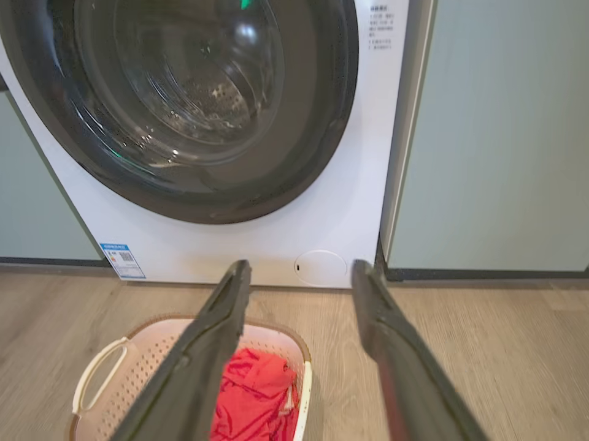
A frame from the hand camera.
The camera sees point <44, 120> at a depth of 0.45 m.
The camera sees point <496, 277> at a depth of 0.64 m.
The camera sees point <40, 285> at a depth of 0.79 m.
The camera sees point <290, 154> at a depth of 0.45 m.
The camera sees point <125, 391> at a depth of 0.44 m.
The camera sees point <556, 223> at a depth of 0.55 m.
